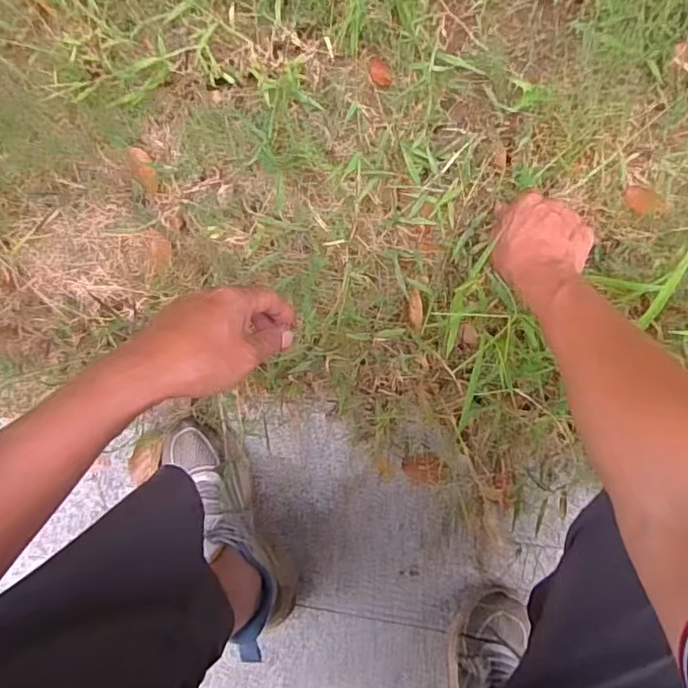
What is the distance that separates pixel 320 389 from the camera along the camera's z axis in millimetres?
657

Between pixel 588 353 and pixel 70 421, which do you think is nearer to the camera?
pixel 70 421

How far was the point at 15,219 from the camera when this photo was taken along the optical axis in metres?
0.619

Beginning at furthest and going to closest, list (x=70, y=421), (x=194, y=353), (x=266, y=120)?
(x=266, y=120), (x=194, y=353), (x=70, y=421)

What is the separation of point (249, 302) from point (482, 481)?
40.1cm

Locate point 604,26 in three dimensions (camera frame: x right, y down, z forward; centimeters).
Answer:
(24.2, -29.5, 50.5)

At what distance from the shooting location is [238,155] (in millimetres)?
606

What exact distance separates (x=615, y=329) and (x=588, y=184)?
26.7 cm

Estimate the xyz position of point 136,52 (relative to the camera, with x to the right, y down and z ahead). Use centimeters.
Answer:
(-22.0, -30.9, 57.6)

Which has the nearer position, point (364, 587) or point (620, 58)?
point (620, 58)

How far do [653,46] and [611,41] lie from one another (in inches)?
1.52

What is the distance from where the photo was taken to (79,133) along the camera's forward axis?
0.615 meters

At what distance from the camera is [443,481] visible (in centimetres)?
66.4

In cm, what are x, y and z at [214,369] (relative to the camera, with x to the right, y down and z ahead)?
(-8.4, 1.7, 35.4)

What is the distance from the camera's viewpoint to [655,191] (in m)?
0.552

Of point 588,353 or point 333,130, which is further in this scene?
point 333,130

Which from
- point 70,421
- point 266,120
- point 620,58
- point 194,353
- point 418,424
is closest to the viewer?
point 70,421

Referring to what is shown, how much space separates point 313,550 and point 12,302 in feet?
1.577

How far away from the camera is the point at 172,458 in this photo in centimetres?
65.4

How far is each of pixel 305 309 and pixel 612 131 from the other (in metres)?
0.356

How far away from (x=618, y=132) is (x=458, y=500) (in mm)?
441

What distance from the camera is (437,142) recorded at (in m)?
0.576

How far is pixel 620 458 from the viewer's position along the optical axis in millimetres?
320
